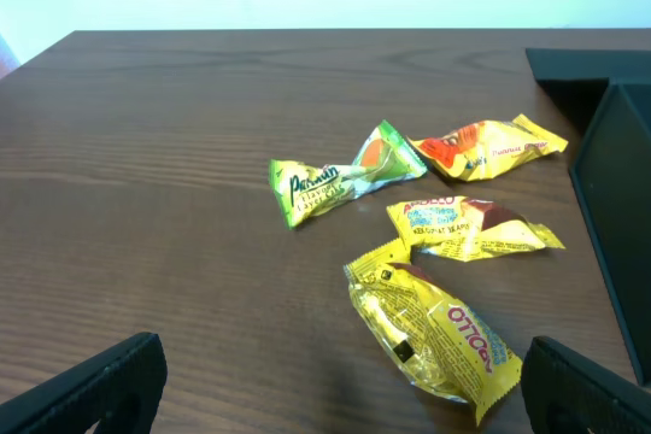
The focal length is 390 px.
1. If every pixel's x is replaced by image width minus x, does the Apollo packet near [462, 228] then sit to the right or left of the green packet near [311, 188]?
left
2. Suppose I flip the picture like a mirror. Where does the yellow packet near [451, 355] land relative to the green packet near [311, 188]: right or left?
left
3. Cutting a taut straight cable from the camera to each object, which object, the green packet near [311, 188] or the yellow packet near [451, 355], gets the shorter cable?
the yellow packet
